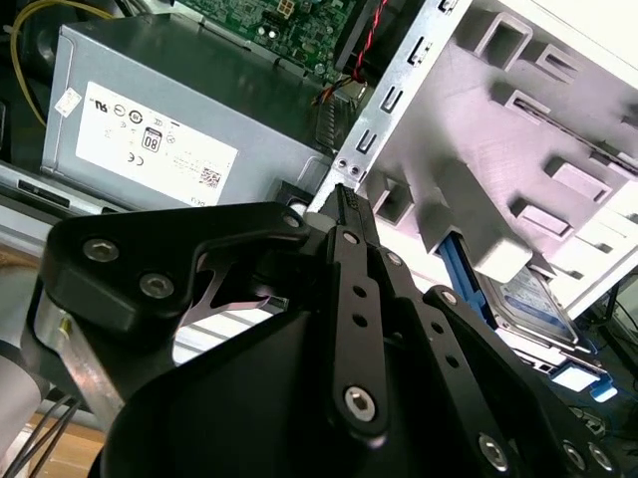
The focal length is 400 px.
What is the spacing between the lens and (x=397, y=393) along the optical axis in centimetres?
7.9

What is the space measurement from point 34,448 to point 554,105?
65.3 cm

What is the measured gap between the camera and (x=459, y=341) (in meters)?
0.107

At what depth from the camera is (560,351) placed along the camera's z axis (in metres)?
0.275

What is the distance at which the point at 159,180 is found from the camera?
21.3 centimetres

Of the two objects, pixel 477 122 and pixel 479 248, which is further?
pixel 477 122

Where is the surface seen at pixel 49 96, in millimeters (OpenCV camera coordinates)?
(-220, -115, 320)

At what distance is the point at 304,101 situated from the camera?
269mm

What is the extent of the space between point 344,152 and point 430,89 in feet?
0.596

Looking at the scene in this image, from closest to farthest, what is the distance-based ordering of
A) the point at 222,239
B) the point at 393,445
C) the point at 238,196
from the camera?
1. the point at 393,445
2. the point at 222,239
3. the point at 238,196

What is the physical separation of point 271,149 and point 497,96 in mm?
221

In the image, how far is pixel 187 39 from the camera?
0.256 metres

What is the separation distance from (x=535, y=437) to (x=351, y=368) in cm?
4.5

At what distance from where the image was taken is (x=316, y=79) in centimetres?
32.1

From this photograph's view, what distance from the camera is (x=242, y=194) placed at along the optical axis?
215 millimetres

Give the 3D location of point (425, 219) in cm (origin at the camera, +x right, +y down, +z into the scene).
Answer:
(10.6, -1.7, 39.1)

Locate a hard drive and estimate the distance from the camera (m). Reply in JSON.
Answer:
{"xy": [528, 298], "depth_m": 0.317}

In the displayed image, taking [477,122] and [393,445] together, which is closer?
[393,445]
